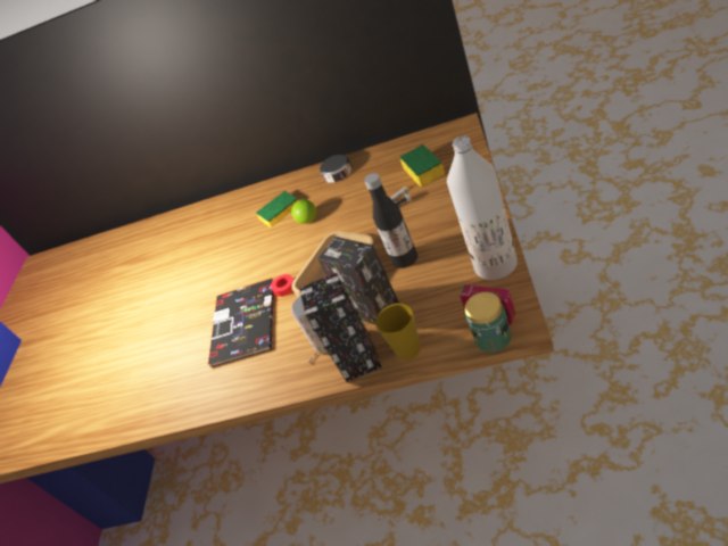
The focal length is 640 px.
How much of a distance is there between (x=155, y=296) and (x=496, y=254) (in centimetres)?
89.1

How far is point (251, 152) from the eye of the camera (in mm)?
1815

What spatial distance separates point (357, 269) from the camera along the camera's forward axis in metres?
1.18

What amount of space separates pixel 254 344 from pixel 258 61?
740 millimetres

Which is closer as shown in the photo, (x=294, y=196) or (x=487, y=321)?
(x=487, y=321)

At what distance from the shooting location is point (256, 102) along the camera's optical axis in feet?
5.60

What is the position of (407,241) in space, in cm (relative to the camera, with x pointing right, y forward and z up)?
(9.3, 135.5, 6.7)

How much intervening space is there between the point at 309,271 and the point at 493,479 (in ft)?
2.49

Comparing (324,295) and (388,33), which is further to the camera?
(388,33)

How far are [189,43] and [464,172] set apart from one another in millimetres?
867

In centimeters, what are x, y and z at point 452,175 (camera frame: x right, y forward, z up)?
(15.8, 114.3, 17.5)

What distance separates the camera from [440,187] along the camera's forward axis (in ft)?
5.08

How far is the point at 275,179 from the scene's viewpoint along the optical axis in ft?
6.00

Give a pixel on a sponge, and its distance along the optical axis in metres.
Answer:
[276, 208], 1.677 metres

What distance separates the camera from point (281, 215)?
5.490 feet

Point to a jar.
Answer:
(488, 322)

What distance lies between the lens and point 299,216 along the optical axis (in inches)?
62.66

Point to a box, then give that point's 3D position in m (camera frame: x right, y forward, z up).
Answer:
(360, 275), at (-0.007, 1.192, -0.005)

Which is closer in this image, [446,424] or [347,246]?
[347,246]

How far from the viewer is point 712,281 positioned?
6.176 ft
